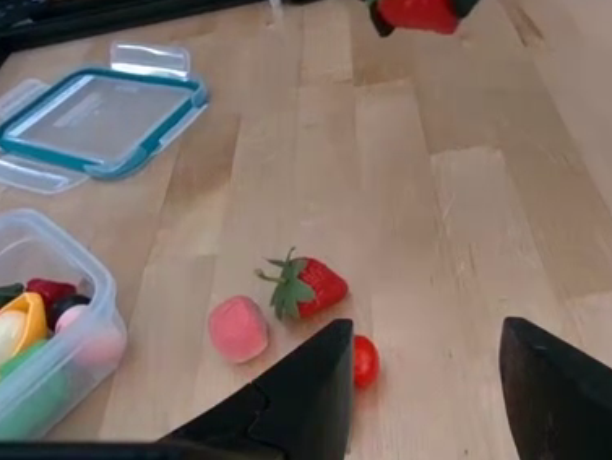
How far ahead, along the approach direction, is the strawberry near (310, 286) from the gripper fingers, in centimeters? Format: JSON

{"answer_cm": 14.8}

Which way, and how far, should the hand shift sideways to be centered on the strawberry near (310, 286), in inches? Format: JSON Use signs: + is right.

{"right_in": -1.9}

